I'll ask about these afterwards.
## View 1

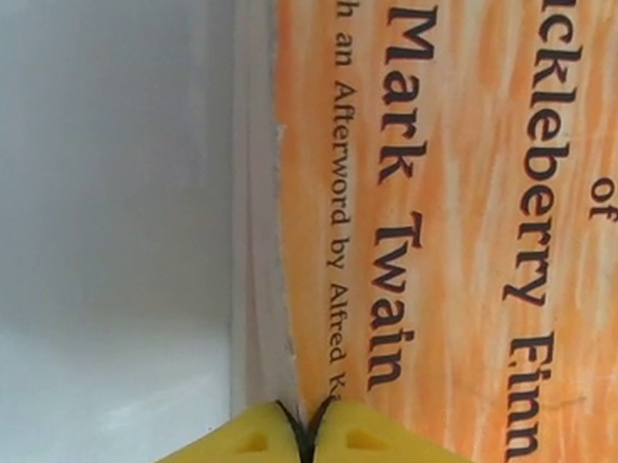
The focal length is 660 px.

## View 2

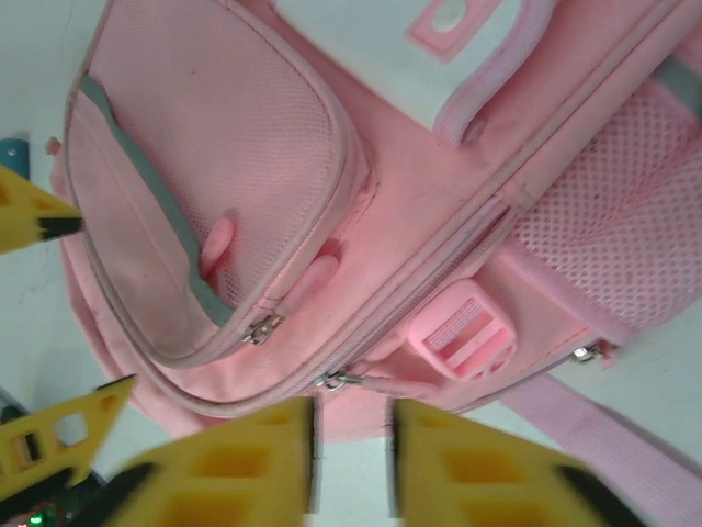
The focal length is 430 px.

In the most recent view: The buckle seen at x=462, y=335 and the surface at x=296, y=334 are 7 centimetres apart.
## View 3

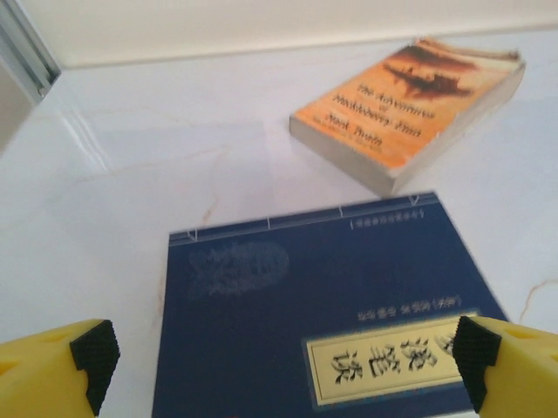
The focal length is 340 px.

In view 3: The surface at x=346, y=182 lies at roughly 25 centimetres from the camera.
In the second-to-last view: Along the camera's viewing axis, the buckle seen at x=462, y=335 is 16 centimetres out.
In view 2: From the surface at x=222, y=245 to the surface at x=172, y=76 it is 10 centimetres.
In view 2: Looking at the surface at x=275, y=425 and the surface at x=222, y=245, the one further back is the surface at x=222, y=245.
